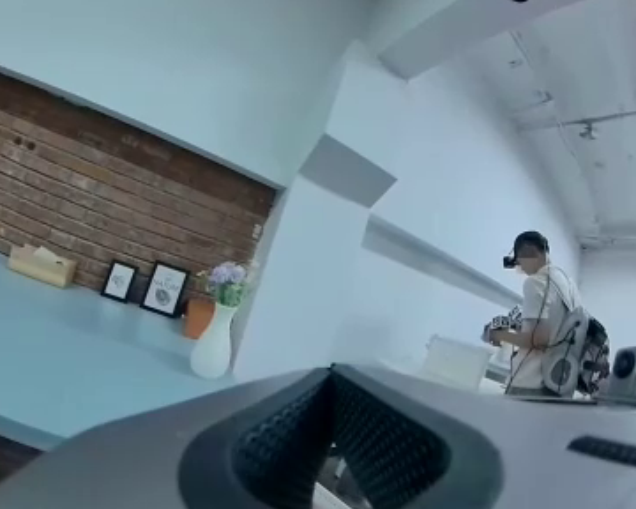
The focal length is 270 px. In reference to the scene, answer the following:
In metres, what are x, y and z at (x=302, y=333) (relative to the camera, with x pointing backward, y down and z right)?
(-1.156, 0.346, -0.067)

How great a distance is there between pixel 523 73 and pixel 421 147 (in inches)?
53.56

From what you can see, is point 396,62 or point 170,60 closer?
point 170,60

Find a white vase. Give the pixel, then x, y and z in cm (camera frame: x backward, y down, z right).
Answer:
(214, 343), at (-67.7, 23.9, -27.4)

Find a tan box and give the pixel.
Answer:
[37,262]

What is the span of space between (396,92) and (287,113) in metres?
0.536

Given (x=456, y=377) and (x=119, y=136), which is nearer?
(x=119, y=136)

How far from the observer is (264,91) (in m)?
1.036

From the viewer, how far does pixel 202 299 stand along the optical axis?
1133 mm

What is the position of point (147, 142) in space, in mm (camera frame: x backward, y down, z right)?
(-954, -456, -716)

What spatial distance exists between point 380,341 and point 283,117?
4.630ft

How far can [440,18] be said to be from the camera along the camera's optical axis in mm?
737

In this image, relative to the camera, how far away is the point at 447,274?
6.394 ft

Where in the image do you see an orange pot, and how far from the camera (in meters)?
(198, 306), 1.048 meters

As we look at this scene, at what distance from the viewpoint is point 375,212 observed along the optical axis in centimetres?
135.8

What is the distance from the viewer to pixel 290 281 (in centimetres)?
111.2

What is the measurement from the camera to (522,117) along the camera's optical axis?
2049 millimetres

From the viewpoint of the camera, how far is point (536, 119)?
1973 millimetres

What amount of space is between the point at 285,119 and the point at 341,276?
2.500 feet

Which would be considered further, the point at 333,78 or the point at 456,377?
the point at 456,377
